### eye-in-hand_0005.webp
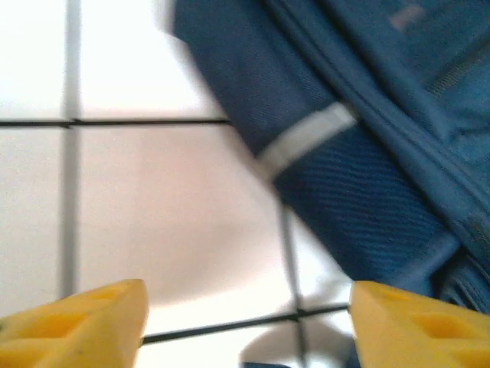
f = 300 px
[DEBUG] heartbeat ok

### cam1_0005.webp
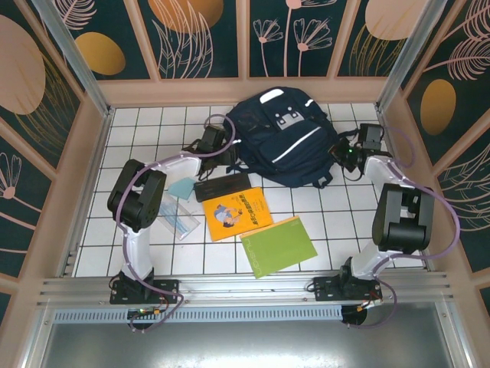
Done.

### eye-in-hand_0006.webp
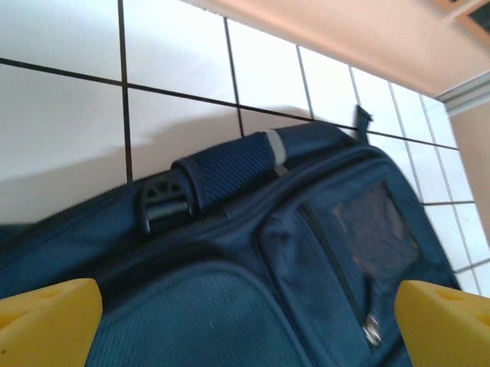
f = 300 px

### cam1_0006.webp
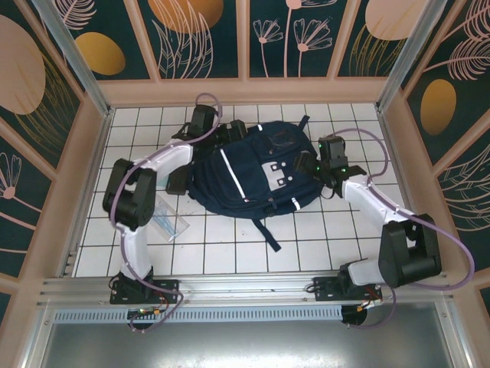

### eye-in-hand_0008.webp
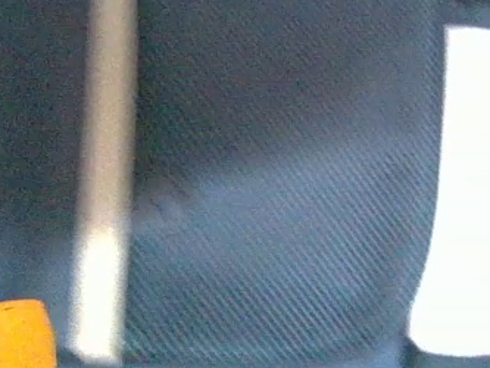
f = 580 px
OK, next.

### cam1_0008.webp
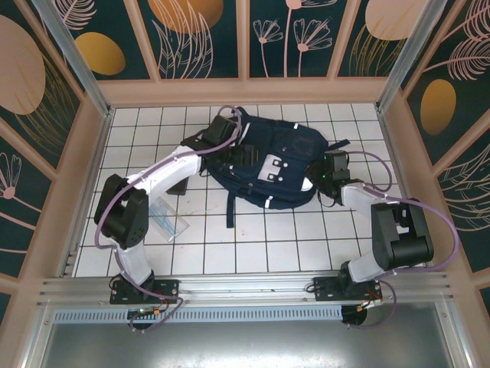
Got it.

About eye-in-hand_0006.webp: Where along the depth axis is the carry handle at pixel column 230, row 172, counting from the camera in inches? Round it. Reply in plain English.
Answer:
Measured from the camera, the carry handle at pixel column 230, row 172 is 8 inches away.
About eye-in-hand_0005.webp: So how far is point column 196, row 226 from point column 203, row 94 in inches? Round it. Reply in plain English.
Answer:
Taking depth into account, point column 196, row 226 and point column 203, row 94 are 3 inches apart.
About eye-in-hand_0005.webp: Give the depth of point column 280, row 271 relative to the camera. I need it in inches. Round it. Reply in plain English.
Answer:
The distance between the lens and point column 280, row 271 is 6 inches.
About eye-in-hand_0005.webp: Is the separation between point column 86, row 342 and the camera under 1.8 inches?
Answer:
no
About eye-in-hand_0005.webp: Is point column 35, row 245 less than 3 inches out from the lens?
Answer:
no
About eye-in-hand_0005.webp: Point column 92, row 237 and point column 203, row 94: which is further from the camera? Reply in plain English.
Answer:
Given point column 92, row 237 and point column 203, row 94, the farther one from the lens is point column 203, row 94.
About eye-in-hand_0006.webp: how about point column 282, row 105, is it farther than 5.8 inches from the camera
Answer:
yes
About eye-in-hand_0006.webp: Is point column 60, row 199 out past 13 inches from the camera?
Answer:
no
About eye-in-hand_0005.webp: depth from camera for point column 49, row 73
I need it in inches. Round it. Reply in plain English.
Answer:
From the look of it, point column 49, row 73 is 6 inches from the camera.
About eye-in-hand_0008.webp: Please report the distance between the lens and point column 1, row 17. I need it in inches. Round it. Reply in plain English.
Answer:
Point column 1, row 17 has a depth from the camera of 6 inches.
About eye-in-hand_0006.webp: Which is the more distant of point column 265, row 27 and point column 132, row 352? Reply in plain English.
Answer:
Of point column 265, row 27 and point column 132, row 352, the more remote from the camera is point column 265, row 27.
